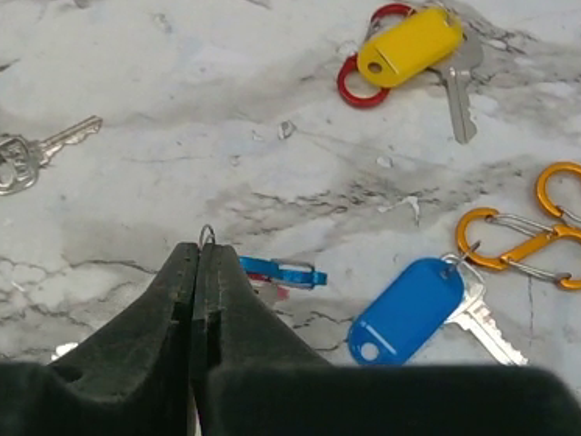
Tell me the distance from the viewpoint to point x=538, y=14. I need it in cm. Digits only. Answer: 26
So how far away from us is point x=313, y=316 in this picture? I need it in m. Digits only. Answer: 0.23
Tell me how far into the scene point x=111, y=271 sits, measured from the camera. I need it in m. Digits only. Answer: 0.24
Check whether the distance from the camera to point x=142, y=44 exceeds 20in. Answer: No.
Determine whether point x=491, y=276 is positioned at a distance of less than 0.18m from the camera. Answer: No.
